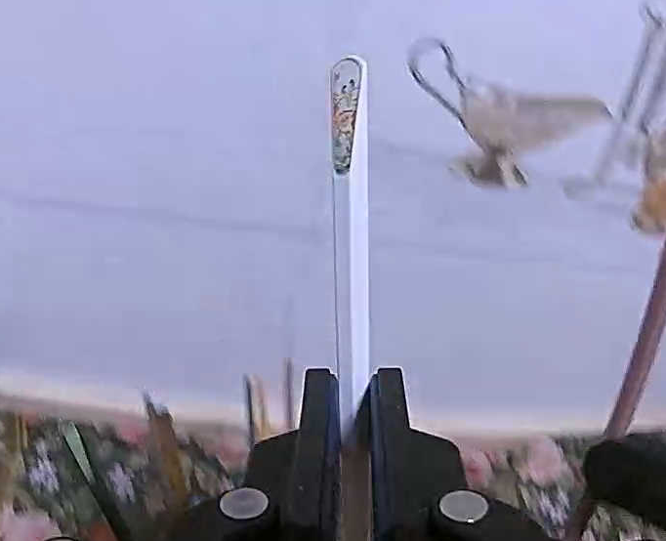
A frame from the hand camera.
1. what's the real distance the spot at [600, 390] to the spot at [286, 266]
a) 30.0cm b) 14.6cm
a) 30.0cm
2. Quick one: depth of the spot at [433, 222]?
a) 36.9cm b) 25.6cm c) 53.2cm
a) 36.9cm
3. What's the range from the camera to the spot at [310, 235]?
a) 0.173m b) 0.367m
b) 0.367m
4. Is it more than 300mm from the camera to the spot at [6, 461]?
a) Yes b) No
a) Yes
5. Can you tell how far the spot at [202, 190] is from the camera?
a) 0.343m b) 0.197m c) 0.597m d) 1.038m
a) 0.343m
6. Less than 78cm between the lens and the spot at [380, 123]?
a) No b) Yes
b) Yes
